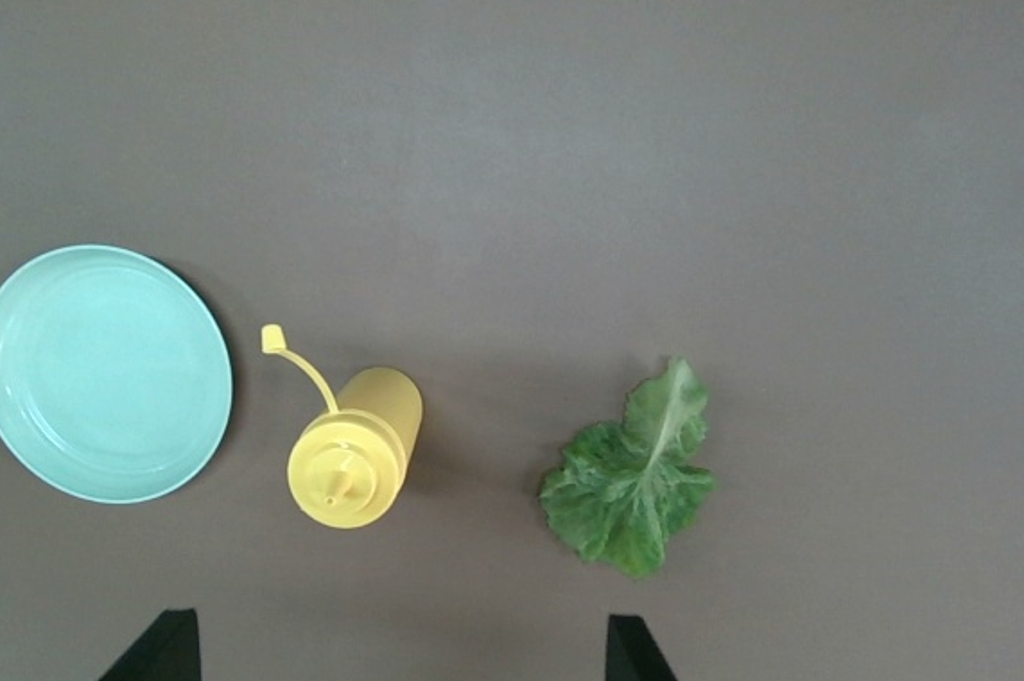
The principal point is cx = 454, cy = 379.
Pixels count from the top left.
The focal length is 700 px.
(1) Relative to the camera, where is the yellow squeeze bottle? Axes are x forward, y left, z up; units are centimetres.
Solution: 36.6, 5.6, -4.3
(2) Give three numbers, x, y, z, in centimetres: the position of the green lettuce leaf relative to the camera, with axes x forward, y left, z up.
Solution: 51.9, -12.6, -8.4
